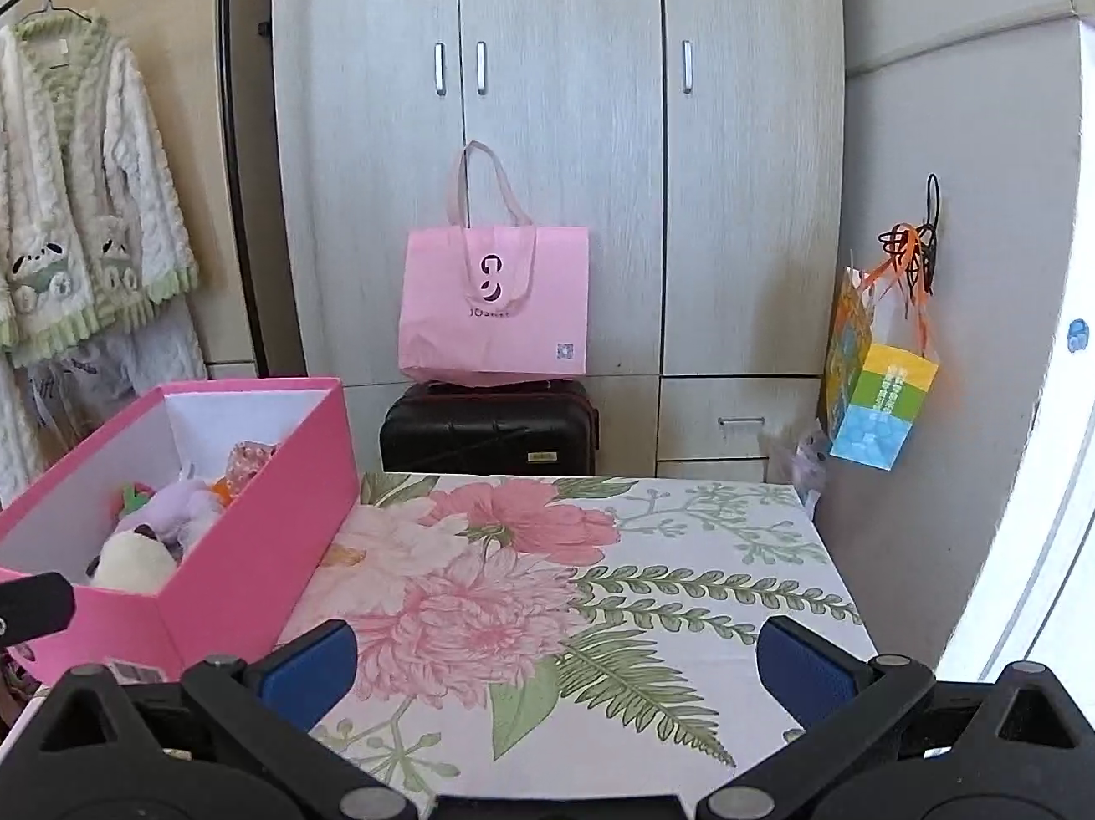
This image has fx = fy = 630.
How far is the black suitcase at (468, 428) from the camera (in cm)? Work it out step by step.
Real span ≈ 36.1 cm
Edges: (381, 428), (598, 428)
Span in pixels = 598 - 381 = 217 px
Depth = focal length × real span / span in pixels = 630 × 36.1 / 217 = 104.8 cm
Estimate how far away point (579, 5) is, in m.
0.832
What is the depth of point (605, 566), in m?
0.455
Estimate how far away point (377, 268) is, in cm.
106.9
